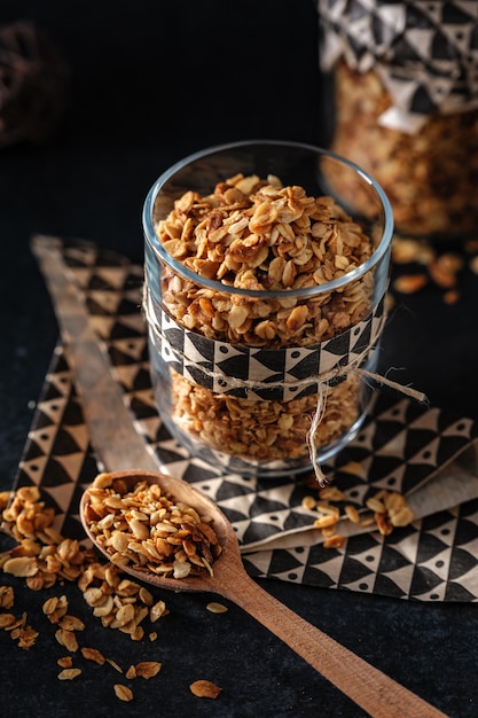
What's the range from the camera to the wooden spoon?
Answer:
The distance between the lens and the wooden spoon is 56.1 centimetres.
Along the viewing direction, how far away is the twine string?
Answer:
The camera is separated from the twine string by 56.3 centimetres.
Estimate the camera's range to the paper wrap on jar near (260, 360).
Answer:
The camera sees the paper wrap on jar near (260, 360) at a depth of 55.5 centimetres.
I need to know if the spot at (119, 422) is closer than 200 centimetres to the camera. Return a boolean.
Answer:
true
